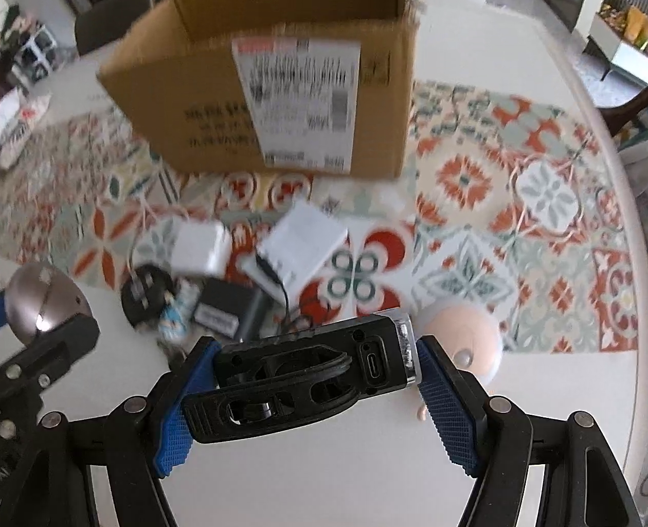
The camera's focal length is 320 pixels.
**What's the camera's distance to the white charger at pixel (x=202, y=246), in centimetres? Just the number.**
23.9

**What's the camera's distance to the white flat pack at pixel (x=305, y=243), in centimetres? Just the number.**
24.1

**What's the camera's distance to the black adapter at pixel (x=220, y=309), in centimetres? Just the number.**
21.7

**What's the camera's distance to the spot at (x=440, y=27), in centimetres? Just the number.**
35.7

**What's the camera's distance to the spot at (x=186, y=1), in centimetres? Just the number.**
21.9

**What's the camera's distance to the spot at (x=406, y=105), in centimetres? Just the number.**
17.3

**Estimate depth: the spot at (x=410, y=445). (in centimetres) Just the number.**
19.6

